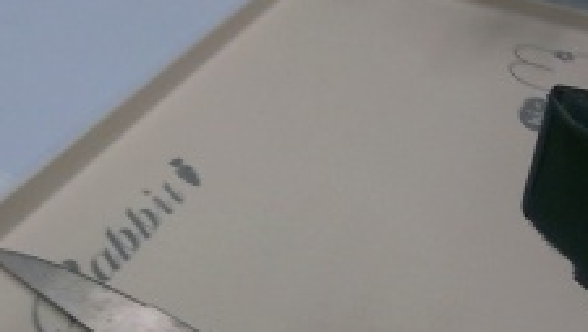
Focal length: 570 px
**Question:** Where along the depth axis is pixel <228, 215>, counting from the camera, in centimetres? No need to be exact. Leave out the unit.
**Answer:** 25

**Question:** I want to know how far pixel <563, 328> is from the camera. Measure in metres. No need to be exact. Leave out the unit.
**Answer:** 0.23

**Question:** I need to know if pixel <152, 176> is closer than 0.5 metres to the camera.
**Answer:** Yes.

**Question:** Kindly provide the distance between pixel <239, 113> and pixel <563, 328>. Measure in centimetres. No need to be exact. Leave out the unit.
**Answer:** 17

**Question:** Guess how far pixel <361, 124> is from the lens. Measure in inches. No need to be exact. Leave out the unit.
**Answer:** 12

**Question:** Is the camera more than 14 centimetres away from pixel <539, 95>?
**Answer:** Yes.

